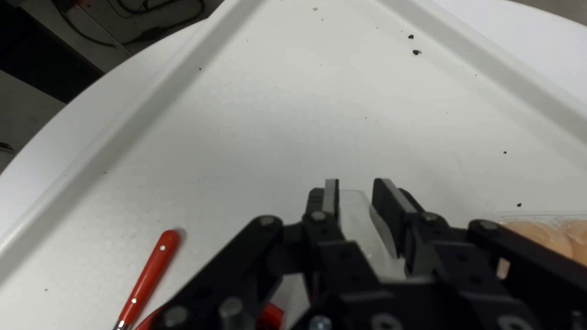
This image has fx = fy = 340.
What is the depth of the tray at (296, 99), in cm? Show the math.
Physical size: about 47.8 cm
Edge pixels: (42, 195), (534, 72)
Apparent size = sqrt((534 - 42)^2 + (195 - 72)^2) = 507 px
Distance from the camera = focal length * physical size / apparent size = 340 * 47.8 / 507 = 32.1 cm
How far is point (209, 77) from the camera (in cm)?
34.5
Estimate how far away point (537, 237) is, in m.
0.28
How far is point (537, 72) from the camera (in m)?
0.33
